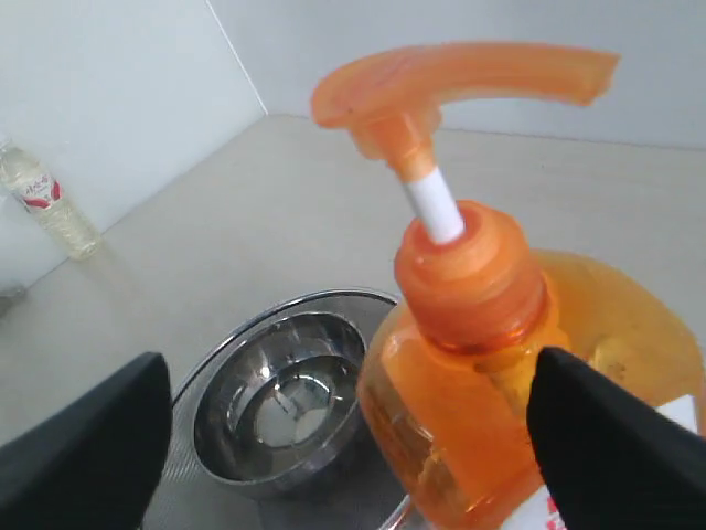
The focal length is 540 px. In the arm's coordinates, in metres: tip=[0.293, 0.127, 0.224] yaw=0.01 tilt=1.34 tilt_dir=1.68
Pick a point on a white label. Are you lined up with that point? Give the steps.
White label: at (537, 513)
Going straight down, the gripper lands at: (423, 510)
Offset right in the picture ≈ 0.029 m
Offset up in the picture ≈ -0.003 m
Picture right, in the arm's axes = (cos(yaw), sin(yaw)) = (cos(0.01), sin(0.01)) = (1.000, 0.010)
Picture up, in the arm's axes = (-sin(yaw), cos(yaw)) = (-0.010, 1.000)
Move = offset right × picture right + offset up × picture up = 0.029 × (1.000, 0.010) + (-0.003) × (-0.010, 1.000) = (0.029, -0.003) m
Goal = tip + move = (0.293, 0.127) + (0.029, -0.003) = (0.322, 0.124) m
Distance to move = √(0.029² + (-0.003)²) = 0.029 m
Lined up (within 0.02 m)? 0.029 ≥ 0.02, so no
